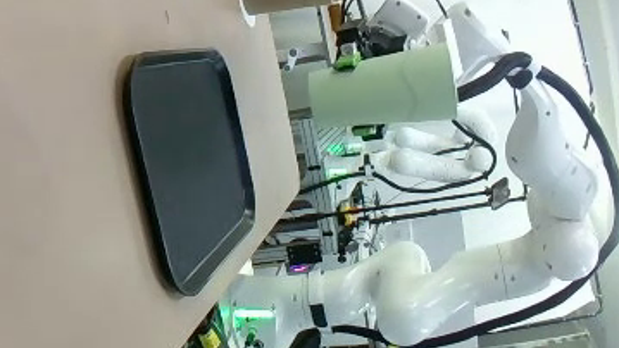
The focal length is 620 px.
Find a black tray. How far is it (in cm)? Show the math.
Location: (178, 95)
Edge pixels: (168, 52), (215, 267)
Apparent span = √((215 − 168)² + (267 − 52)²) = 220 px
Physical span ≈ 26.2 cm
Depth = focal length × physical span ÷ apparent span = 620 × 26.2 ÷ 220 = 73.8 cm
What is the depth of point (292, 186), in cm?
122.9
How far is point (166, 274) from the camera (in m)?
0.636
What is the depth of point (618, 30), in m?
3.450
